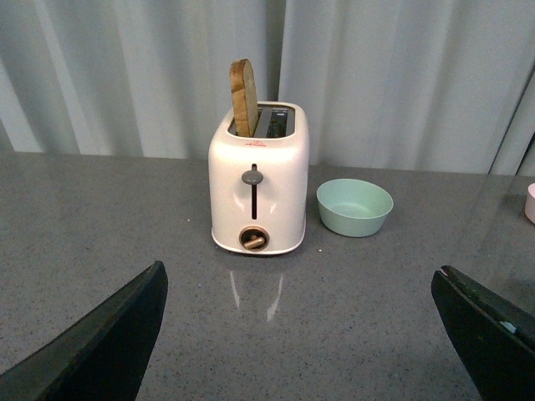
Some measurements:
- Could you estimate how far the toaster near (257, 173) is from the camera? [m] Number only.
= 0.374
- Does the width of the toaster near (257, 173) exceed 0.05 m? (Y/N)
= Y.
